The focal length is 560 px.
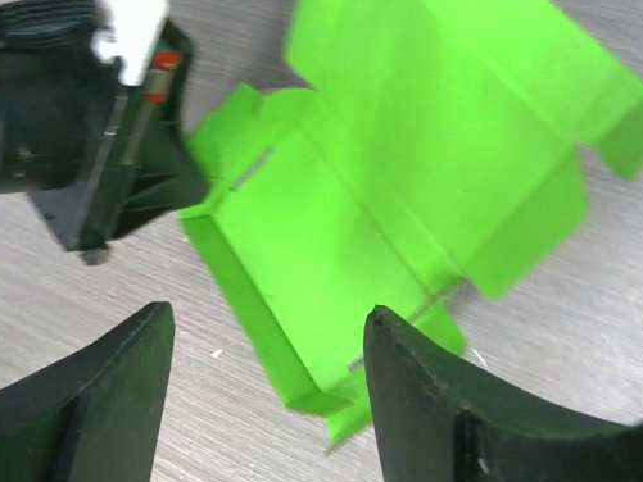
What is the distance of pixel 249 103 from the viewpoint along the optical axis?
0.27 meters

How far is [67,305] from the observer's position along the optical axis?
0.36m

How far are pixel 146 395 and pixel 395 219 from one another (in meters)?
0.17

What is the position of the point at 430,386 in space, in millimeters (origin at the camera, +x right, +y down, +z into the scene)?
(17, 23, 90)

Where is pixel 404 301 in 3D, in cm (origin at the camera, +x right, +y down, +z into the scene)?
(4.0, 3.0, 27.5)

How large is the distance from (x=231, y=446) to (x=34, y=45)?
0.25 metres

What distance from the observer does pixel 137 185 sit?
0.25 meters

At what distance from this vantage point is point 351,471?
0.32 metres

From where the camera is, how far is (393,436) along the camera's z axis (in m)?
0.11

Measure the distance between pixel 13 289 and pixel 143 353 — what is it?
31.7cm

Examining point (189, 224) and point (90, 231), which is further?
point (189, 224)

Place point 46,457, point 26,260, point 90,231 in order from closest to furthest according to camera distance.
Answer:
1. point 46,457
2. point 90,231
3. point 26,260

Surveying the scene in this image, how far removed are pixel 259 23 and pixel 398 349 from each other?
0.808 feet

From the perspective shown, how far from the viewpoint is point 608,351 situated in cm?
27.4

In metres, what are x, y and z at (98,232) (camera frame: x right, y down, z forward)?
(-0.091, -0.003, 0.219)

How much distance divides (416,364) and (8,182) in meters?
0.15

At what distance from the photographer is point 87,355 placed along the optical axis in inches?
3.98

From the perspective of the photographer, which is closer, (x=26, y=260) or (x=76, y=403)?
(x=76, y=403)

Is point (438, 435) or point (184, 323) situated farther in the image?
point (184, 323)

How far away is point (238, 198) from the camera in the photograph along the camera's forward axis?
0.31 meters

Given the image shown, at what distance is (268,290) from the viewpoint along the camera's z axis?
0.30 meters

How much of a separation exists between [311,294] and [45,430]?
0.23 meters

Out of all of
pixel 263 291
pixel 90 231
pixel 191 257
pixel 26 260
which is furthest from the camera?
pixel 26 260
